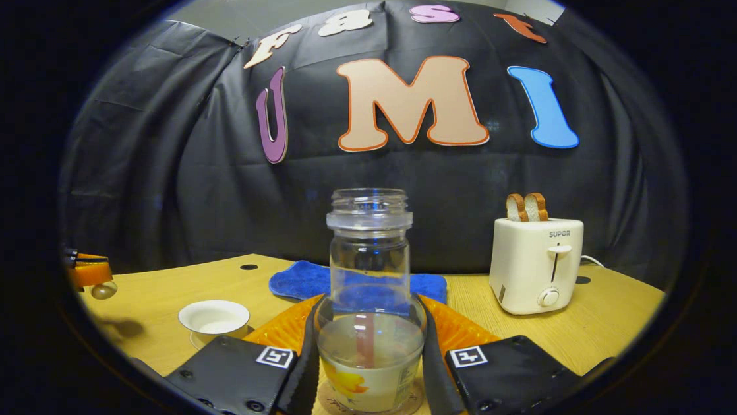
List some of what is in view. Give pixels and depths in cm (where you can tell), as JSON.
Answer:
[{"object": "teacup", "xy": [214, 317], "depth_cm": 17.8}, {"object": "white toaster", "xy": [537, 264], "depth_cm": 21.6}, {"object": "clear water bottle", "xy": [370, 275]}]

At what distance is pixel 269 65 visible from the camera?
614 mm

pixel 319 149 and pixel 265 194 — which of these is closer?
pixel 319 149

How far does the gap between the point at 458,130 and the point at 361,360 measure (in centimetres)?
50.7

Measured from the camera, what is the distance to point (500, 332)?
0.207m

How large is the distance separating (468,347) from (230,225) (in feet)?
3.000

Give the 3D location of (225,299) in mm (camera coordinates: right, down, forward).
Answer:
(-289, 209, 311)

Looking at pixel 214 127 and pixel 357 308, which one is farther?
pixel 214 127

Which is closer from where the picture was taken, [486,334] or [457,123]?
[486,334]

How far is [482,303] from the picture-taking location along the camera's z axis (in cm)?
31.5

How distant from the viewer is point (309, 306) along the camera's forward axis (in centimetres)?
12.0

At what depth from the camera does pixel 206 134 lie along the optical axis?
735 millimetres

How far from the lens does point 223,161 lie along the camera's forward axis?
2.398 feet

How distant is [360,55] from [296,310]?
28.17 inches

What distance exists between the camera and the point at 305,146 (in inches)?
22.32

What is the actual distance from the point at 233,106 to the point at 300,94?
1.420 ft

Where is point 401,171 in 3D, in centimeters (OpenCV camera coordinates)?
(7.7, -9.6, 48.8)

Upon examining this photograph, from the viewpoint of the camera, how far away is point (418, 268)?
517 millimetres
